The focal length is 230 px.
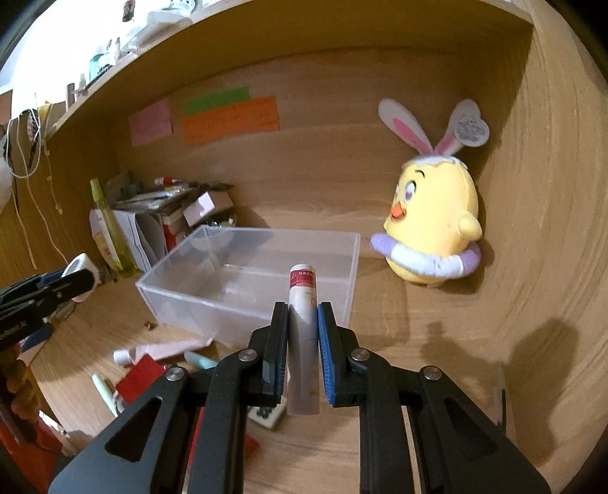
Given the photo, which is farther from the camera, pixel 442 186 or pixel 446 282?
pixel 446 282

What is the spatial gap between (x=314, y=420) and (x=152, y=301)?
0.239m

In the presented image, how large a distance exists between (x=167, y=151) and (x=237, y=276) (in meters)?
0.332

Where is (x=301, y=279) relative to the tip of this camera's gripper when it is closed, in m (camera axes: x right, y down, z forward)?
(0.000, -0.021, 0.006)

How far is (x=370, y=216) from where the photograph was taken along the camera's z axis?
41.4 cm

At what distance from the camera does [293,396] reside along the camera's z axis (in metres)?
0.096

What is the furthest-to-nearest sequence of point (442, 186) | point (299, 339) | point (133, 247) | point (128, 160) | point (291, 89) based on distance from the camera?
point (128, 160), point (133, 247), point (291, 89), point (442, 186), point (299, 339)

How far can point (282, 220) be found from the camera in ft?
1.509

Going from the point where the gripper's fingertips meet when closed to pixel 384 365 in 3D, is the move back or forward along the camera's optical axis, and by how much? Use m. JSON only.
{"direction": "back", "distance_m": 0.061}

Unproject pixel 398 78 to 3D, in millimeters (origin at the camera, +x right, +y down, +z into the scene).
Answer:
(155, -274, 272)

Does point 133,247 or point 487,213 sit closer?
point 487,213

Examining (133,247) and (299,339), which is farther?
(133,247)

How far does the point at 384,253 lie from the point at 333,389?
0.777ft

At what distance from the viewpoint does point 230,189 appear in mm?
449

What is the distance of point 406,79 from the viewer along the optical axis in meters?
0.268

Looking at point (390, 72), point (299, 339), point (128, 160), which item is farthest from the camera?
point (128, 160)

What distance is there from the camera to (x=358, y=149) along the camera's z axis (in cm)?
35.7

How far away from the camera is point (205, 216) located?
40.6 cm

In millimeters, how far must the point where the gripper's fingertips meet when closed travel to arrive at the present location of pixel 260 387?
65

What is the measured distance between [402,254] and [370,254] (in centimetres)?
13.9

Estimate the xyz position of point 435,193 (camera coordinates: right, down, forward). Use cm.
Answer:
(15.9, -6.9, 23.7)

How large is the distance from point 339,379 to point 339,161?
1.216ft

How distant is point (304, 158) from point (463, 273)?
309 millimetres

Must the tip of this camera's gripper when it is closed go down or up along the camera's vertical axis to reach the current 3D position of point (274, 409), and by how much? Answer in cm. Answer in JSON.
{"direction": "down", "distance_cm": 10.3}

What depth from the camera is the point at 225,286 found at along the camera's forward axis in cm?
35.6

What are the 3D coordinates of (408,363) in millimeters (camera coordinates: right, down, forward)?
(116, 120, 211)

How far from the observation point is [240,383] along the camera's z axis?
0.062 meters
